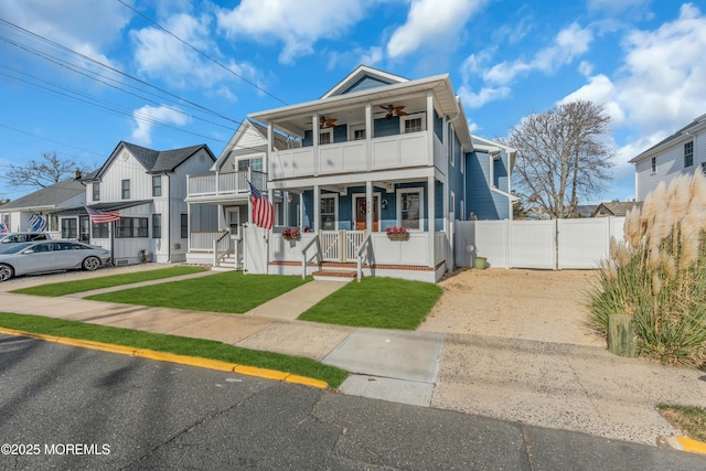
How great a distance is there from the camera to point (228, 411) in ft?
11.2

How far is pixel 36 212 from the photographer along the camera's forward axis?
2758 cm

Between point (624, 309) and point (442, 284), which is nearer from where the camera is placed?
point (624, 309)

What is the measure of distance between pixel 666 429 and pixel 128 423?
16.3 feet

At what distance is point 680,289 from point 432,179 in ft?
22.1

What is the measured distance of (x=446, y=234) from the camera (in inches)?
503

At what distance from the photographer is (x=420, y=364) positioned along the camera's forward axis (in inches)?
187

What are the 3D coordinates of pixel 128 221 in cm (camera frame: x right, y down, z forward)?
(-1296, -83, 1956)

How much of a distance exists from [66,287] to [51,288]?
1.32 feet

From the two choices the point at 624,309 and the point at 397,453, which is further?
the point at 624,309

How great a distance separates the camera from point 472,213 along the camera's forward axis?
1809 cm

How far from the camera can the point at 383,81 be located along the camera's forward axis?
1393 cm

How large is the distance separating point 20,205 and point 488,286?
3722 cm

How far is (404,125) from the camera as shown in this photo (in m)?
13.3

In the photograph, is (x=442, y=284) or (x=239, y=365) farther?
(x=442, y=284)

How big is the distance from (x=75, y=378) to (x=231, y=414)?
238 centimetres

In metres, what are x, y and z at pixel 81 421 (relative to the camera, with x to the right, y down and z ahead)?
(-2.56, 1.76, 3.19)

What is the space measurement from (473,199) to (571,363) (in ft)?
48.6

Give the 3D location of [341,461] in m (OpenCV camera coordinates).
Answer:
(-0.09, 1.78, 2.67)

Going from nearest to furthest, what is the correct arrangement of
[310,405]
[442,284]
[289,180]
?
[310,405]
[442,284]
[289,180]

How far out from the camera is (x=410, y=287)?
376 inches

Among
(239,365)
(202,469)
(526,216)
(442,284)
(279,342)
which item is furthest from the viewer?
(526,216)

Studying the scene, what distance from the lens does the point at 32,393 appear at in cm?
379
